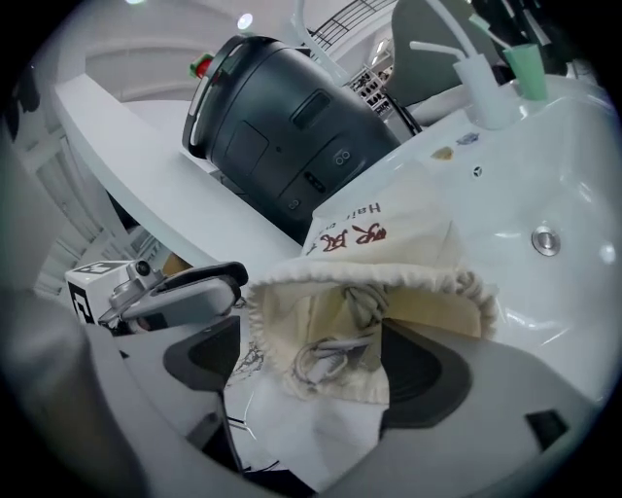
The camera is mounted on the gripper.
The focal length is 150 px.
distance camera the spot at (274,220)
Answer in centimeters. About 62.3cm
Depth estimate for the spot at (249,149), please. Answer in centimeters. About 41.7cm
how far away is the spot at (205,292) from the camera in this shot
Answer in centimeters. About 8.5cm
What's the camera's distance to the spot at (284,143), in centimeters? About 39.1cm
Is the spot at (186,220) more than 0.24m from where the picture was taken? Yes
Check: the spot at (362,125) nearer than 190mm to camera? No
